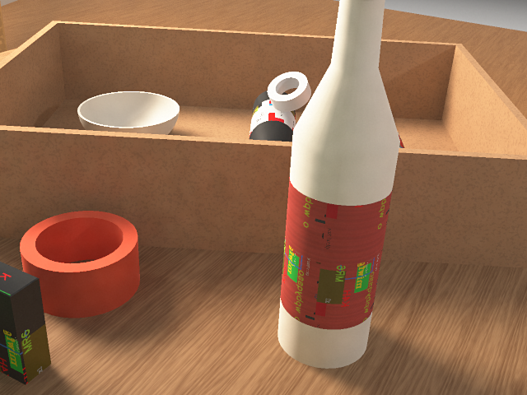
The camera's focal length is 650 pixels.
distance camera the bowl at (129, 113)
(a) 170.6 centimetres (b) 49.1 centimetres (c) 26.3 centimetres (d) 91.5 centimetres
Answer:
(d) 91.5 centimetres
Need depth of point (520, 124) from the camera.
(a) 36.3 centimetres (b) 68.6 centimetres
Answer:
(b) 68.6 centimetres
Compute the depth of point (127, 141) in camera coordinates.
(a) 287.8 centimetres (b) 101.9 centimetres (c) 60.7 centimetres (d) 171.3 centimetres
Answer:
(c) 60.7 centimetres
